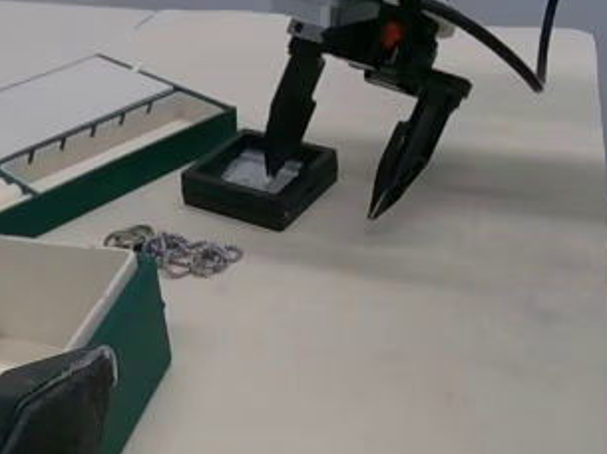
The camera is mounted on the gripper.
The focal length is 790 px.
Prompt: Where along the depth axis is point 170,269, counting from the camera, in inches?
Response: Depth: 16.0 in.

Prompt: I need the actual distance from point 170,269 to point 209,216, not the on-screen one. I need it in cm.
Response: Roughly 5.4 cm in a straight line.

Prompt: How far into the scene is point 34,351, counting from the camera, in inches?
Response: Roughly 13.6 in.

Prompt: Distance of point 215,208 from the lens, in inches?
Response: Looks like 17.6 in.

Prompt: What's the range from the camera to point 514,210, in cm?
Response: I'd estimate 44.2 cm.

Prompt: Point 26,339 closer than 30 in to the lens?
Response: Yes.

